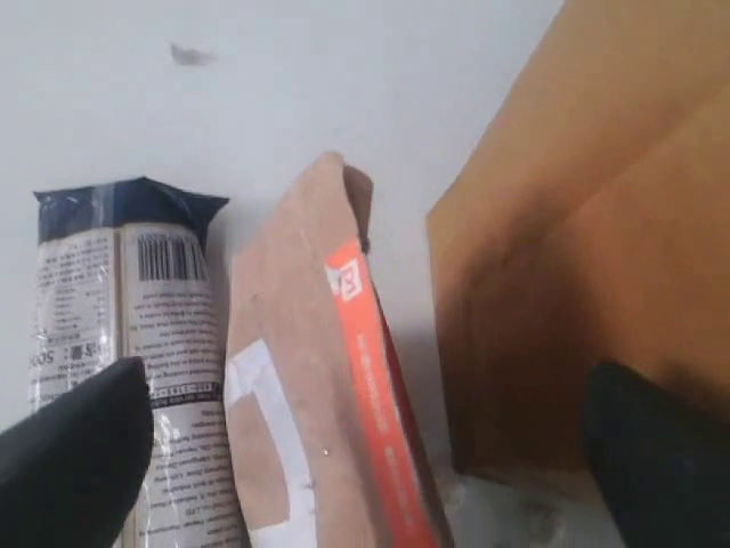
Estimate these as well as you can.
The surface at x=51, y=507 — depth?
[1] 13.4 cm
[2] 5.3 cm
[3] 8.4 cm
[3] 8.4 cm
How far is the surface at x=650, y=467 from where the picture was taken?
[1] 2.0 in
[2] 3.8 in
[2] 3.8 in
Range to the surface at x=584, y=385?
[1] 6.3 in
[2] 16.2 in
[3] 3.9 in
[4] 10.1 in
[1] 6.3 in
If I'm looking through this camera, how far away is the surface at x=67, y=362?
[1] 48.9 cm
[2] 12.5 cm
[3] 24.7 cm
[3] 24.7 cm
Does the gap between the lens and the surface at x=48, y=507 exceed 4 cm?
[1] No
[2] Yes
[2] Yes
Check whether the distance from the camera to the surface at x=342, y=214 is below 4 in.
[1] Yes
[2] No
[2] No
